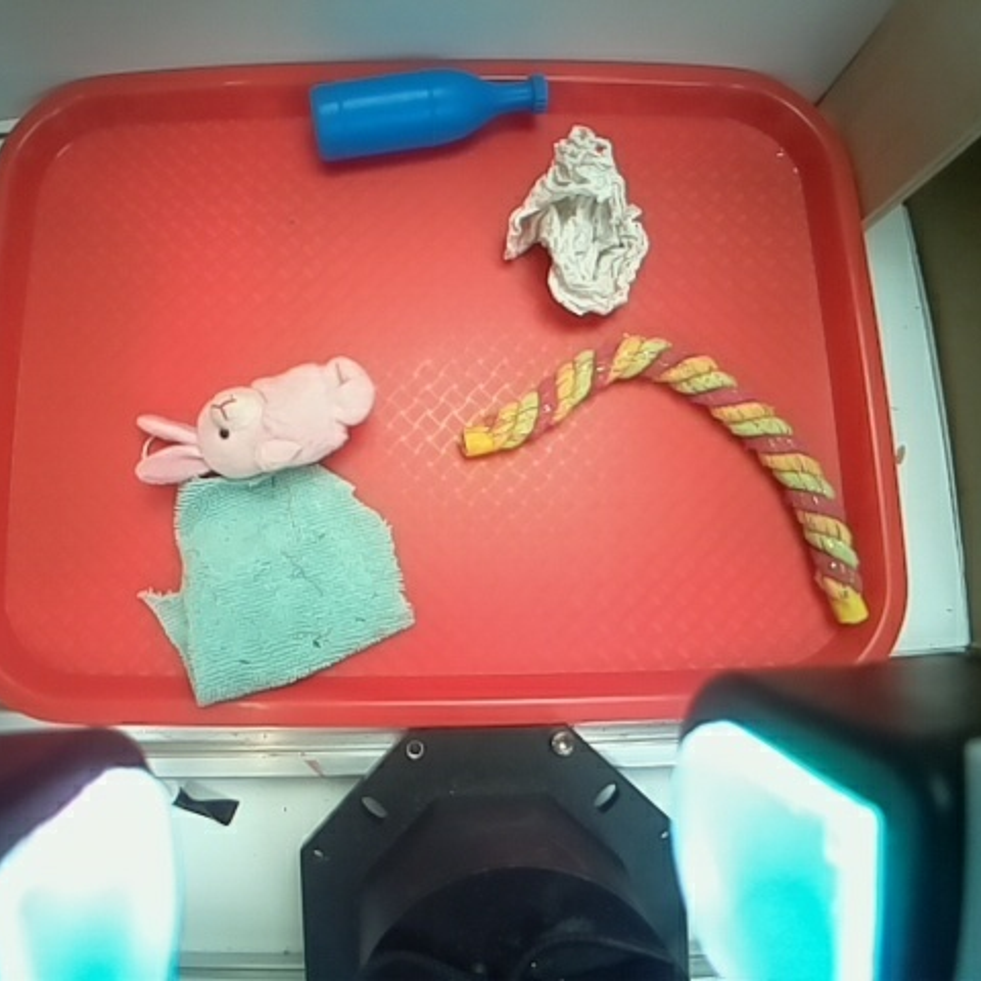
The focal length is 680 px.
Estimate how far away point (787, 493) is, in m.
0.289
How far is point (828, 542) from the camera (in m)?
0.278
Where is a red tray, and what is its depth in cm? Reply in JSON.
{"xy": [56, 595], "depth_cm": 28.2}
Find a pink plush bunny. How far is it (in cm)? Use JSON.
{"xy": [264, 424], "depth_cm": 26.5}
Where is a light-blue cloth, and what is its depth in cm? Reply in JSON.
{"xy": [287, 583], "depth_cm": 27.7}
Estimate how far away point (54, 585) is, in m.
0.282
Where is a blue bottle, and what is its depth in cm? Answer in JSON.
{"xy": [419, 113], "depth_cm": 29.6}
